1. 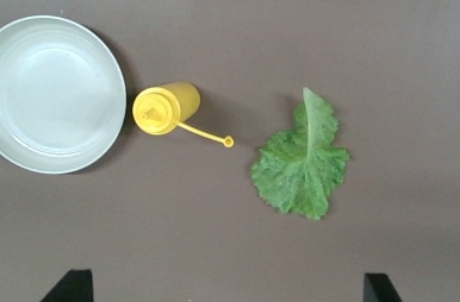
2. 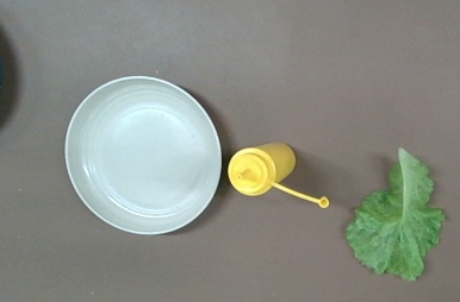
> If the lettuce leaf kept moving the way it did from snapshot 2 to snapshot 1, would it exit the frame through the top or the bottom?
the top
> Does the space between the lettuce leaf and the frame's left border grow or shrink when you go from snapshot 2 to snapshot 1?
shrink
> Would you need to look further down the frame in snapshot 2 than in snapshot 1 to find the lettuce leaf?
yes
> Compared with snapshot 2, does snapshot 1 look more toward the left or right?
right
